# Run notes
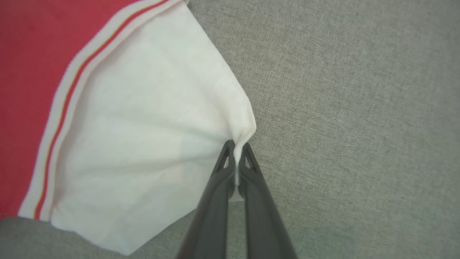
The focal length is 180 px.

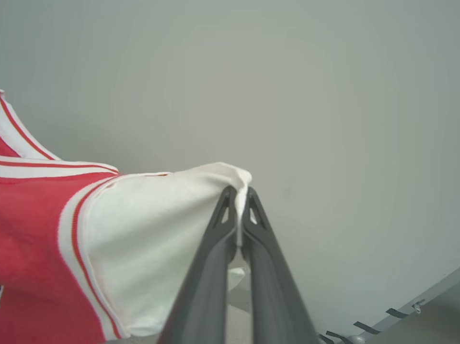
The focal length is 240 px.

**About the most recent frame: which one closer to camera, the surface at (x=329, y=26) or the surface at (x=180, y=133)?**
the surface at (x=329, y=26)

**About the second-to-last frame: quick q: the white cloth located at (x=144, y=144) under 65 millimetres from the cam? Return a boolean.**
false

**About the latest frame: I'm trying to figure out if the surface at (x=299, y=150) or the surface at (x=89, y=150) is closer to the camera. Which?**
the surface at (x=299, y=150)

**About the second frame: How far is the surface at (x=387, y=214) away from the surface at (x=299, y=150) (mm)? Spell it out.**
one hundred ninety-one millimetres

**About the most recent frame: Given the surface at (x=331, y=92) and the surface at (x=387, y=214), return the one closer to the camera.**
the surface at (x=331, y=92)

